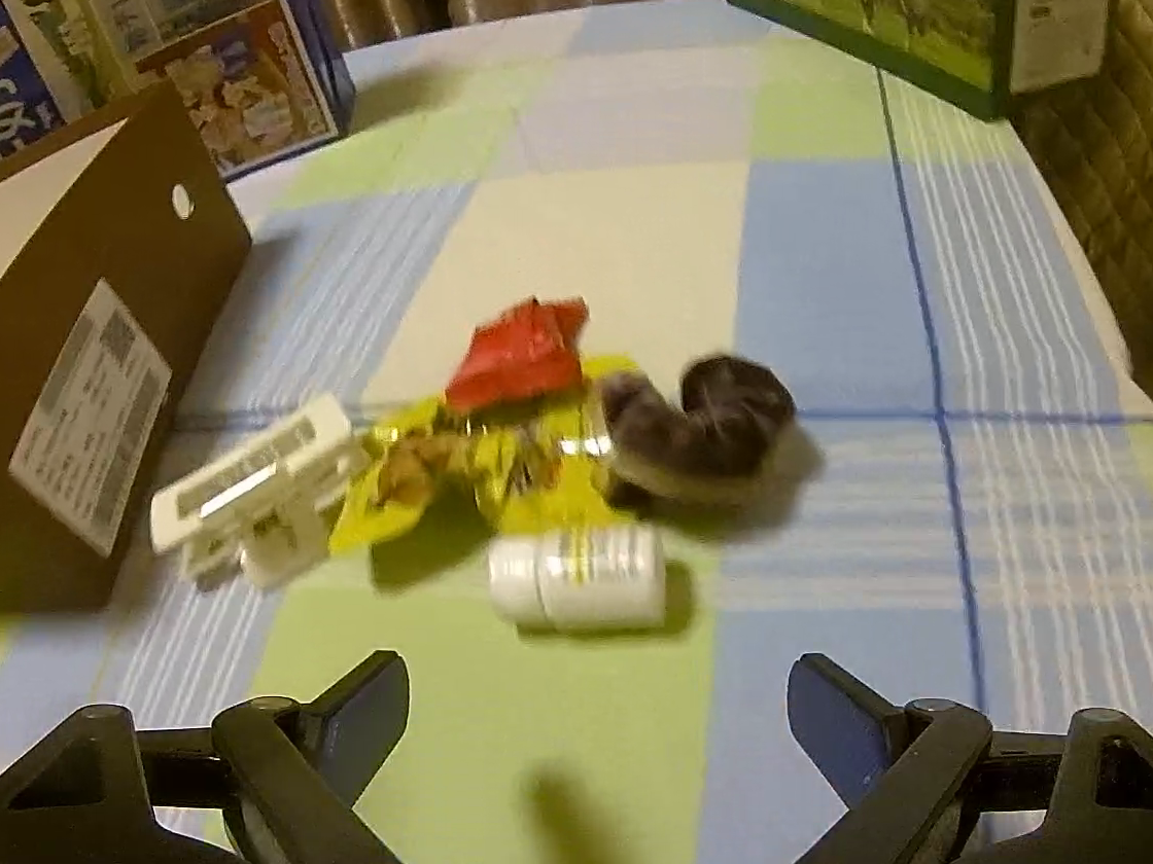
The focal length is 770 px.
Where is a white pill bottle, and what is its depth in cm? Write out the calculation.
Location: (590, 579)
Edge pixels: (488, 583), (665, 574)
Span in pixels = √((665 - 488)² + (583 - 574)²) = 177 px
True span ≈ 4.9 cm
Depth = focal length × true span / span in pixels = 770 × 4.9 / 177 = 21.3 cm
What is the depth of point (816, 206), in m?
0.332
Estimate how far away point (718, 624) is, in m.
0.218
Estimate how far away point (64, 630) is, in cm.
26.0
